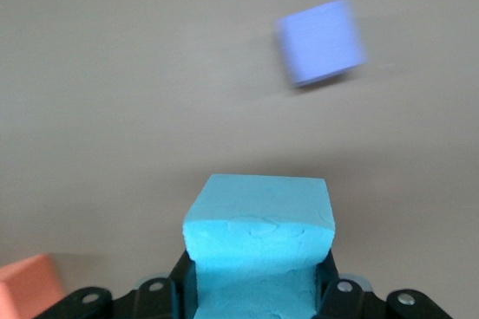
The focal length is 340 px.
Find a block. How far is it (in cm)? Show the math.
Position in the image: (321, 42)
Opposite edges: (309, 8), (331, 75)
Span in pixels = √((331 − 309)² + (75 − 8)²) = 71 px
Real span ≈ 6.1 cm
Depth = focal length × real span / span in pixels = 340 × 6.1 / 71 = 29.2 cm
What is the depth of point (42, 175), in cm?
35.2
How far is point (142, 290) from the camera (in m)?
0.112
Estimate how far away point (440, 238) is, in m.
0.368
